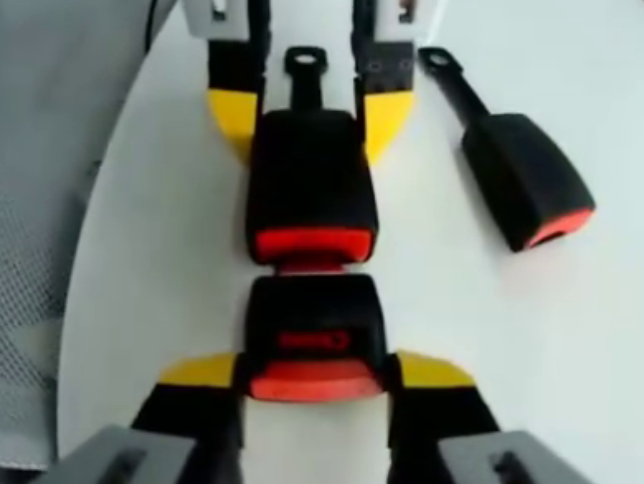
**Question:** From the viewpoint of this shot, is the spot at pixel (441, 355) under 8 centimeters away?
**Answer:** No

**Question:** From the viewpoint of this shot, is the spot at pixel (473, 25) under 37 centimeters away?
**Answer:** Yes

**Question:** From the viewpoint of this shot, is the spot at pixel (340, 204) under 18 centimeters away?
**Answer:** Yes

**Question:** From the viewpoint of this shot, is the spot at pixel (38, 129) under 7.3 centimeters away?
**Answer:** No

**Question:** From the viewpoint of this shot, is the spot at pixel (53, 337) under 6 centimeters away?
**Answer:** No

